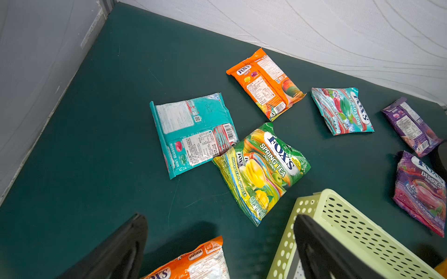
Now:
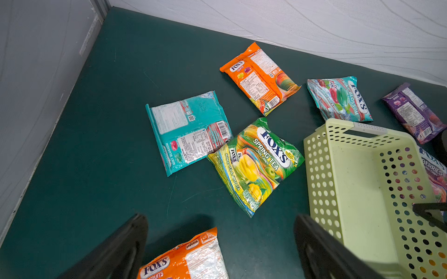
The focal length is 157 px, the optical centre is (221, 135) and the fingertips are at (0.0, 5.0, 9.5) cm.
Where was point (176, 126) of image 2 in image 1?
[181, 126]
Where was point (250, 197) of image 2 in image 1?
[257, 205]
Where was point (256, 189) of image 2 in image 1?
[263, 196]
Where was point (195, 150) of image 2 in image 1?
[200, 152]
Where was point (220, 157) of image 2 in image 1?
[227, 160]
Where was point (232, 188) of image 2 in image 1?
[238, 194]
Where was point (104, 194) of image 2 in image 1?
[100, 196]
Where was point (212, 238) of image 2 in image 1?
[217, 248]
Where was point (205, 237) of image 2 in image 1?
[210, 246]
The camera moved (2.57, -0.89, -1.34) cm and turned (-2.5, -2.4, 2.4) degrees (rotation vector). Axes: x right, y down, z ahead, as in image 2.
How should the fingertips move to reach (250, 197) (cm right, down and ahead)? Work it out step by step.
Same point in image 1: (257, 205)
Lens distortion: small
With the camera's turn undone = (257, 205) rotated by (2.5, 2.4, -2.4) degrees = (266, 196)
Shift in x = 266 - 250 = 16 px
Pixels from centre = 266 - 221 = 45 px
Depth = (focal length * move right - pixels from centre * move ahead) / shift = (157 * 2.57 - 45 * (-1.34)) / 16 = (403.49 - (-60.3)) / 16 = 463.79 / 16 = 29.0 cm
Right of the camera: about 5.4 cm
Down from the camera: about 10.9 cm
Offset = (right, down, depth) - fingertips = (5.4, 10.9, 29.0) - (0.0, 5.0, 9.5) = (5.4, 5.9, 19.5) cm
Between the fingers? no
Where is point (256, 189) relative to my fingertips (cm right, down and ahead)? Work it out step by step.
Same point in image 1: (263, 196)
Lens distortion: small
With the camera's turn undone = (263, 196) rotated by (2.5, 2.4, -2.4) degrees = (272, 187)
Shift in x = 272 - 256 = 16 px
Pixels from centre = 272 - 221 = 51 px
Depth = (focal length * move right - pixels from centre * move ahead) / shift = (157 * 2.57 - 51 * (-1.34)) / 16 = (403.49 - (-68.34)) / 16 = 471.83 / 16 = 29.5 cm
Right of the camera: about 6.6 cm
Down from the camera: about 9.6 cm
Offset = (right, down, depth) - fingertips = (6.6, 9.6, 29.5) - (0.0, 5.0, 9.5) = (6.6, 4.6, 20.0) cm
Between the fingers? no
